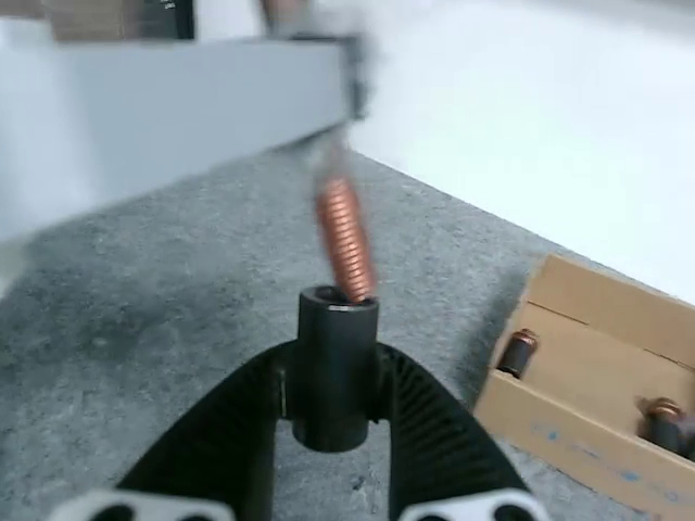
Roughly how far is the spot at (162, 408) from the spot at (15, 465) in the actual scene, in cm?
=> 7.6 cm
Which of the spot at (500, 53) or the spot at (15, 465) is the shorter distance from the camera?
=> the spot at (15, 465)
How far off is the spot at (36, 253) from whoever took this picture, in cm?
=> 38.7 cm
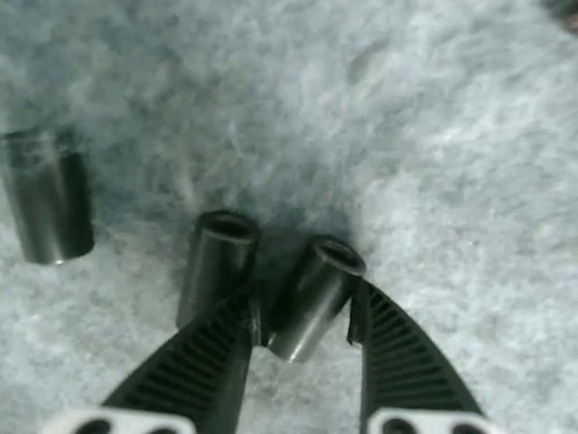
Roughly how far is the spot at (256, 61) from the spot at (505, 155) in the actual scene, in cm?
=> 7.0 cm
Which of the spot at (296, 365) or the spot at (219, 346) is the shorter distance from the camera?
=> the spot at (219, 346)
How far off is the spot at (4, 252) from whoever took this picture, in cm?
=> 12.7 cm
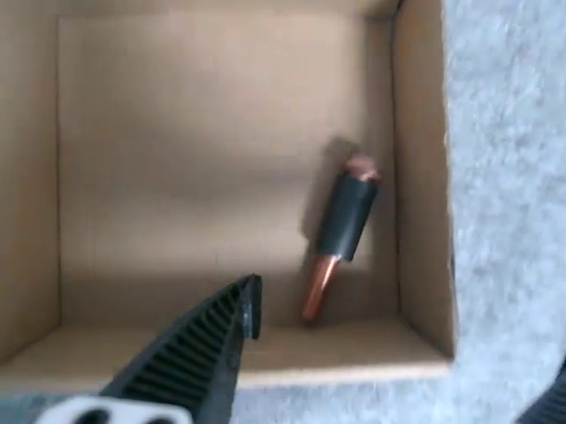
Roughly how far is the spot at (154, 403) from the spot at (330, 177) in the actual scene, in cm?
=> 12.6 cm
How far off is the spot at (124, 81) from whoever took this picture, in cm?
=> 18.0 cm
